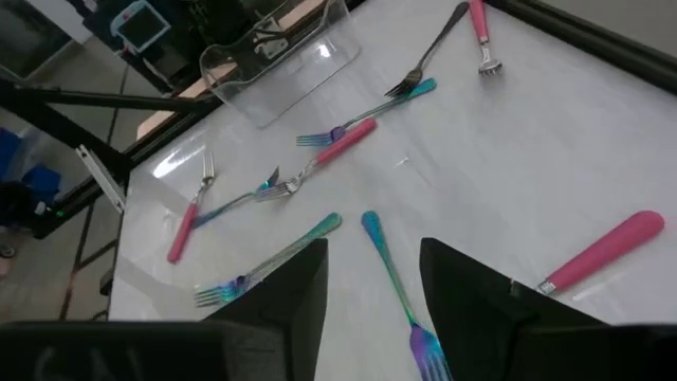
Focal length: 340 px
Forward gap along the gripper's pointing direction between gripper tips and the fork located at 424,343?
13.0 centimeters

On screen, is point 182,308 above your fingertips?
No

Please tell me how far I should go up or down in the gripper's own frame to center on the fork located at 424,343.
Down 16.6 centimeters

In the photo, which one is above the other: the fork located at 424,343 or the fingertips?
The fingertips

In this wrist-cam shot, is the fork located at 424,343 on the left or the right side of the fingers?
Right

